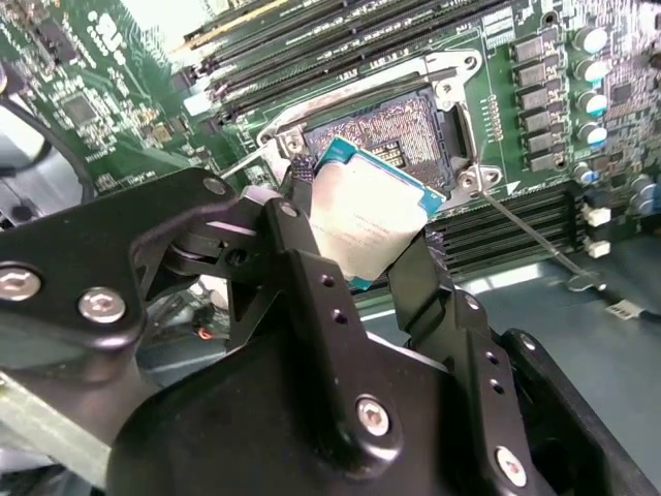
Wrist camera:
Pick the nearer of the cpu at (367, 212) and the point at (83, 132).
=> cpu at (367, 212)
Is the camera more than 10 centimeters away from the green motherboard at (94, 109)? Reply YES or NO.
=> YES
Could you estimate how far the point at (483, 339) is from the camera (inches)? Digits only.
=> 4
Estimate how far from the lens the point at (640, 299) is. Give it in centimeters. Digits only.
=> 19
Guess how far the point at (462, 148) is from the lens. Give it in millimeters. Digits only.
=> 189
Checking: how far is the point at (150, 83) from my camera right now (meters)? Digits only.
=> 0.18
